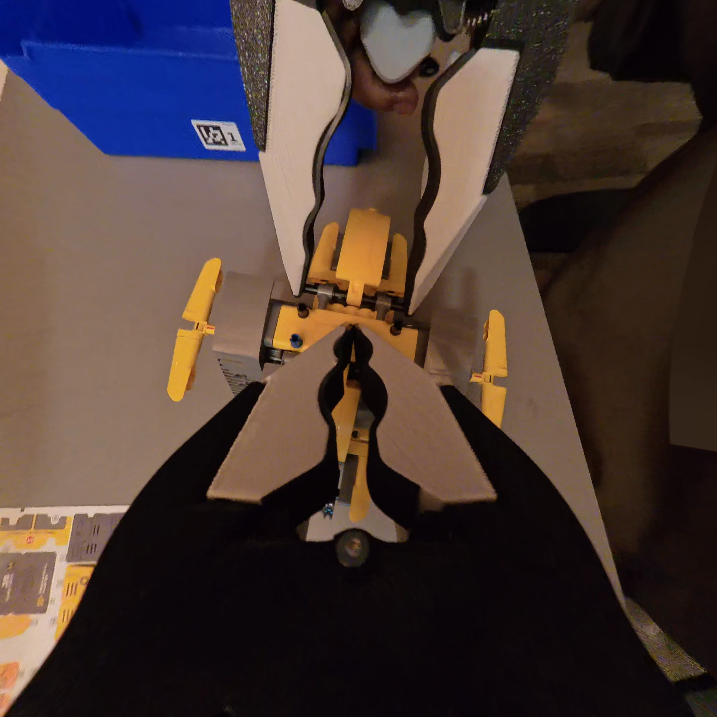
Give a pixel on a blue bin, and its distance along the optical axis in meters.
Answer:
[136,77], 0.235 meters

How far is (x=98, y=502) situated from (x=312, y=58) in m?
0.324

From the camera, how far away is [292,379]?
0.098 metres

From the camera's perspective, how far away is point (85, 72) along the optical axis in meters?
0.232

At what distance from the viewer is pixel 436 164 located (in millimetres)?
114

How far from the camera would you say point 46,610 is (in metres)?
0.226

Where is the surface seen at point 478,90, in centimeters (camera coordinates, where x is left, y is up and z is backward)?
(-4.0, 9.0, -10.1)

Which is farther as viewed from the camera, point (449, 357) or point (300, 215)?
point (449, 357)

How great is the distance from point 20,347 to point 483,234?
0.448 metres

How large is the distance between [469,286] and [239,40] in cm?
25.1

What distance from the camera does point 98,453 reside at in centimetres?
25.2

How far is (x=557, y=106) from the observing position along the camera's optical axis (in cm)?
130.7

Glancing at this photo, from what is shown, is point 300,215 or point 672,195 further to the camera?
point 672,195

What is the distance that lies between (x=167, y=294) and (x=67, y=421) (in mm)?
136

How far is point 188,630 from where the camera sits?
0.043 m

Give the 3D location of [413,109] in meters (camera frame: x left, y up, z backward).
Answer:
(-0.027, 0.125, -0.151)

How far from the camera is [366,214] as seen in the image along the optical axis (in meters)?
0.173

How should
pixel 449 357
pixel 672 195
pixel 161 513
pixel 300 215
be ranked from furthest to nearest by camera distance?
pixel 672 195 > pixel 449 357 > pixel 300 215 > pixel 161 513
